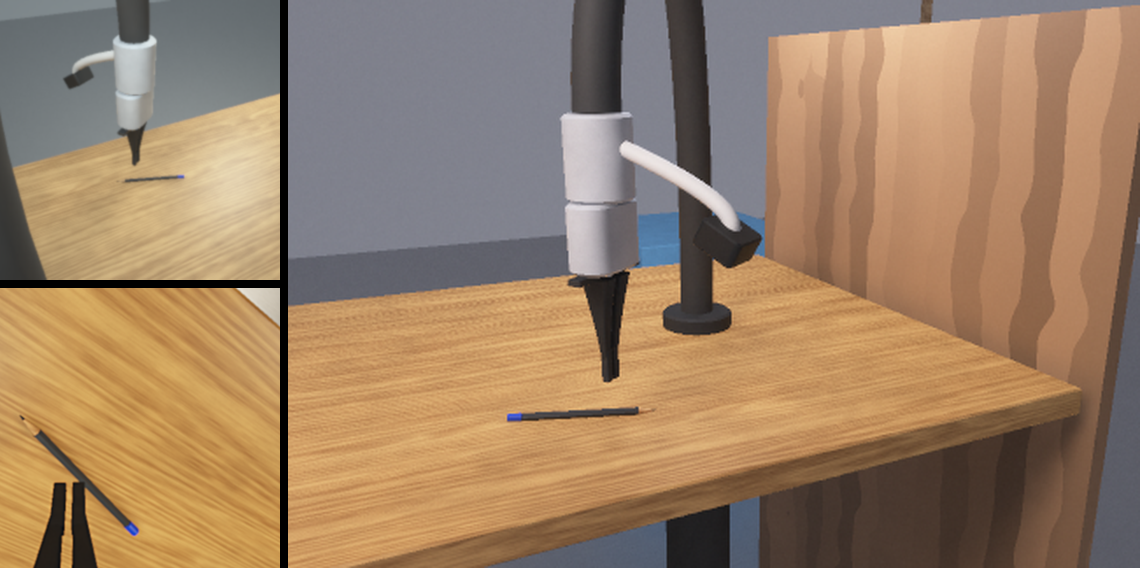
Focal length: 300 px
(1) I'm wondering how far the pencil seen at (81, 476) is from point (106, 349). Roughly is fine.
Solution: 0.09 m.
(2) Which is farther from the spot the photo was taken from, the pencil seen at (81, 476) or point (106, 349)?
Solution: The pencil seen at (81, 476).
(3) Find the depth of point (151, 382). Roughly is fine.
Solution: 0.19 m.
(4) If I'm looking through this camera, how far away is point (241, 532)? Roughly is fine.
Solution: 0.28 m.
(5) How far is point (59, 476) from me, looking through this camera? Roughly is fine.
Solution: 0.22 m.
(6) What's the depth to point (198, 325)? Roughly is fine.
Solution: 0.18 m.
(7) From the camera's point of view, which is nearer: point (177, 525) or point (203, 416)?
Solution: Point (203, 416).
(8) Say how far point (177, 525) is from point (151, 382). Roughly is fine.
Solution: 0.13 m.
